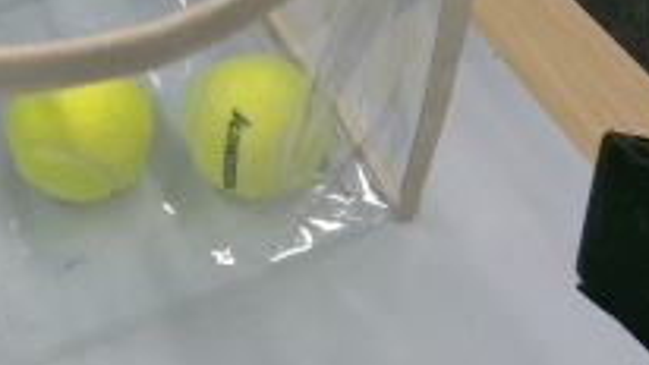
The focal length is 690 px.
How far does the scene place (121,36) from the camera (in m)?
0.10

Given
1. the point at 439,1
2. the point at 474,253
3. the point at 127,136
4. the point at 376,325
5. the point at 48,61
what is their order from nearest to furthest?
the point at 48,61 → the point at 439,1 → the point at 127,136 → the point at 376,325 → the point at 474,253

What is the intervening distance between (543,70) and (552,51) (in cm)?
1.9

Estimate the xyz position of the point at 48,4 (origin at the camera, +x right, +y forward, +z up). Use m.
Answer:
(-0.159, 0.370, 0.103)

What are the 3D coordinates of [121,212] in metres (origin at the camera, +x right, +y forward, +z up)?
(-0.097, 0.318, -0.015)

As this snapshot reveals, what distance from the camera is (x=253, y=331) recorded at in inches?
12.02

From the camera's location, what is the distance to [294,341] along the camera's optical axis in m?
0.31

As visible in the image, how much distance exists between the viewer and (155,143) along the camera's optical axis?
1.117 feet

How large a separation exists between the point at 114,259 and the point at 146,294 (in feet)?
0.07

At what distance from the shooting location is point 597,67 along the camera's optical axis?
1.483ft

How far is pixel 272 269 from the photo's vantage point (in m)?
0.32

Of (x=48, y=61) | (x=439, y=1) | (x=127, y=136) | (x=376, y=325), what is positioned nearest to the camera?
(x=48, y=61)

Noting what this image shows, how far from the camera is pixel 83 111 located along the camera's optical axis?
27.2cm

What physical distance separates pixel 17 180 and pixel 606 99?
341 mm

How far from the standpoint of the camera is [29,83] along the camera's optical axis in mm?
103

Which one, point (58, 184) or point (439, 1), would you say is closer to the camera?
point (439, 1)

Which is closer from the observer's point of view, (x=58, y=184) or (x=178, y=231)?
(x=58, y=184)

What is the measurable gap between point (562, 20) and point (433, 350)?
10.07 inches

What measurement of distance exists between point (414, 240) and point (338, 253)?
0.124 feet

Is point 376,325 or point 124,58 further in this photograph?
point 376,325

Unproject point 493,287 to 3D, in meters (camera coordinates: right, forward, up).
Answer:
(0.075, 0.340, -0.047)

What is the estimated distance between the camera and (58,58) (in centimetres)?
10.2

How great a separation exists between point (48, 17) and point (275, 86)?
0.16 m
